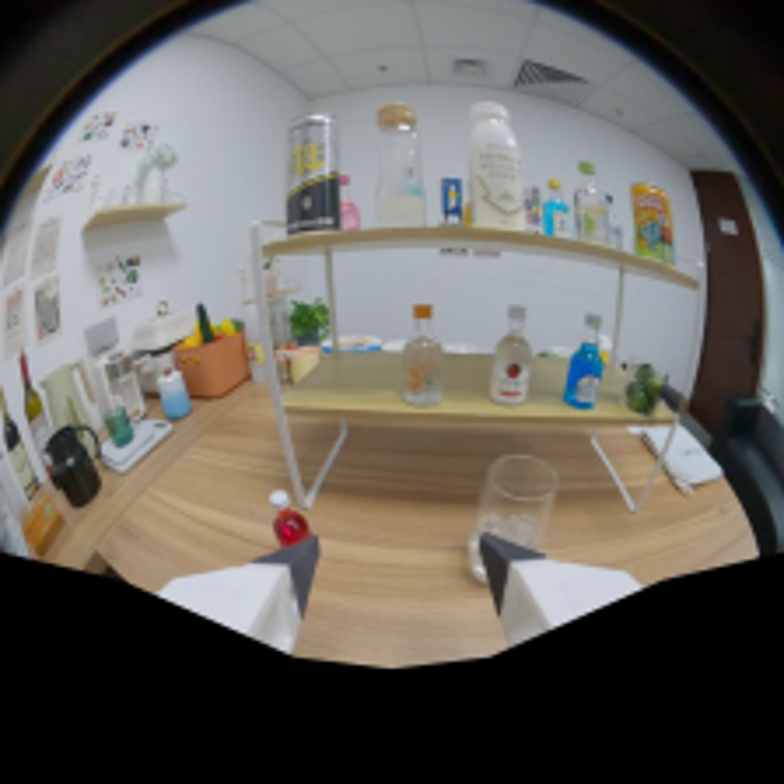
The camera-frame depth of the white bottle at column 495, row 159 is 19.4 cm.
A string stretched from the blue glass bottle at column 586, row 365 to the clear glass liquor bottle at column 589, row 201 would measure 16.8 cm.
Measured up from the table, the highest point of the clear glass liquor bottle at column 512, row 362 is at 22.3 cm.
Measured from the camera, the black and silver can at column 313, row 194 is 23.0 cm away.
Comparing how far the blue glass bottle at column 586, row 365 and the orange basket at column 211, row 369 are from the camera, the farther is the orange basket.
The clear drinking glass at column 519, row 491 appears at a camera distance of 27.0 cm.
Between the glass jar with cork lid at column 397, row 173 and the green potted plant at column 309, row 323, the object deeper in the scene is the green potted plant.
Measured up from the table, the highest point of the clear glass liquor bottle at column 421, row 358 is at 24.1 cm.
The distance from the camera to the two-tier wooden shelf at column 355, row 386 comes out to 35.5 cm.
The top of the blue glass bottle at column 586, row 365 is 25.1 cm above the table.
